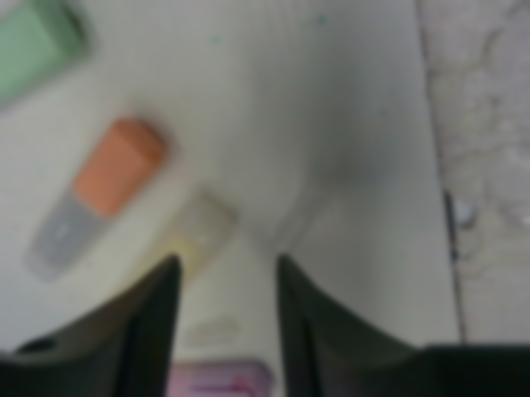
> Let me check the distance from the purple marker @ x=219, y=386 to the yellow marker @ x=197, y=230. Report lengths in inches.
3.9
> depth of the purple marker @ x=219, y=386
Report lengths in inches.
8.7
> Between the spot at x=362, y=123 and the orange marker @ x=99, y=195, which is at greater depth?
orange marker @ x=99, y=195
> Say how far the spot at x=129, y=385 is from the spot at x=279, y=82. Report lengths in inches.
4.2
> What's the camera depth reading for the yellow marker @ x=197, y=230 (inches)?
6.9
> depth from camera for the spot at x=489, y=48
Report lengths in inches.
4.8
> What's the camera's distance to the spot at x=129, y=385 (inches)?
3.0
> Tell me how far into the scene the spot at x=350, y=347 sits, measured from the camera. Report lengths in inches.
2.8
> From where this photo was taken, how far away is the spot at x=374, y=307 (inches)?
7.3
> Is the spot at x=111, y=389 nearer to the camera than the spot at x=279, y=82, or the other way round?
spot at x=111, y=389
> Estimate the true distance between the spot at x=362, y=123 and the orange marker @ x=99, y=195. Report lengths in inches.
4.2
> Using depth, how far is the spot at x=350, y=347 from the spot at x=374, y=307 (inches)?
4.8
